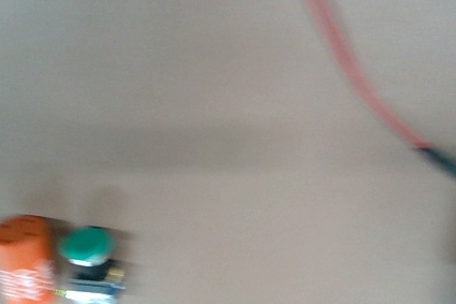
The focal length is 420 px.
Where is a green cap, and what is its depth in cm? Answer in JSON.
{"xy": [87, 246], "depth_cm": 36.0}
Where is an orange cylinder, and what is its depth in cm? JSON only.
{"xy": [20, 243], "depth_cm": 34.9}
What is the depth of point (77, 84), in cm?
31.2
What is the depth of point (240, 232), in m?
0.36
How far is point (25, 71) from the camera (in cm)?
31.2
